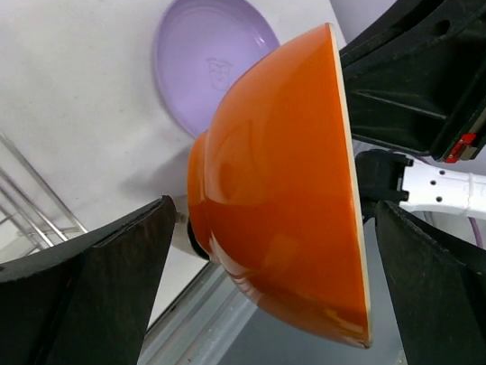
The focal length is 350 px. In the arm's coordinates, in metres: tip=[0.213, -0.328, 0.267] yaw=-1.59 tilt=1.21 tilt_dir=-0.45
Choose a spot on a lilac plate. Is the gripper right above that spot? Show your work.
Lilac plate: at (213, 35)
Going straight down, the gripper lands at: (75, 205)
Gap right in the picture ≈ 0.133 m
Gap up in the picture ≈ 0.214 m
Picture right, in the arm's axes = (cos(yaw), sin(yaw)) = (cos(-1.59), sin(-1.59)) = (-0.019, -1.000)
Picture up, in the arm's axes = (-sin(yaw), cos(yaw)) = (1.000, -0.019)
Move = gap right × picture right + gap up × picture up = 0.133 × (-0.019, -1.000) + 0.214 × (1.000, -0.019) = (0.211, -0.137) m
New position = tip + move = (0.213, -0.328) + (0.211, -0.137) = (0.424, -0.465) m
Distance to move = √(0.211² + (-0.137)²) = 0.252 m
Lined up (within 0.02 m)? 0.252 ≥ 0.02, so no
